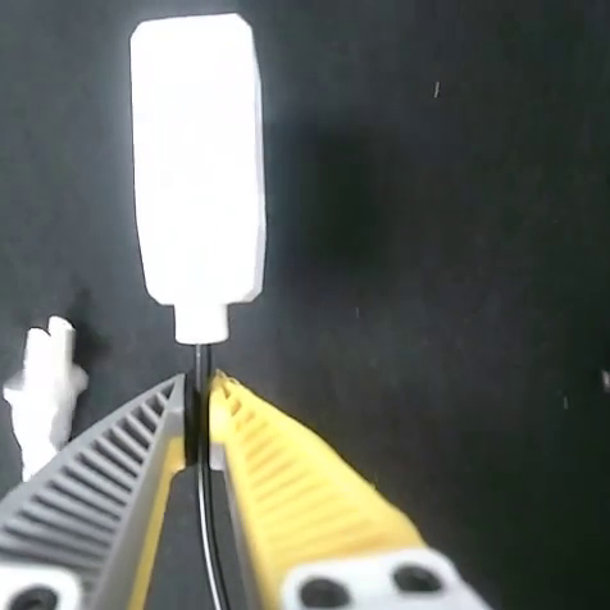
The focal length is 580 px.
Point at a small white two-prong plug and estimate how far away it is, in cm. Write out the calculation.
Pixel: (45, 392)
Edge pixels: (22, 453), (68, 321)
Apparent size = √((68 - 22)² + (453 - 321)²) = 140 px
Actual size ≈ 3.7 cm
Distance from the camera = focal length · actual size / apparent size = 580 · 3.7 / 140 = 15.3 cm
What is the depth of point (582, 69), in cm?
13.4
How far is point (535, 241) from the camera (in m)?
0.144
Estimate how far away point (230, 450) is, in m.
0.106
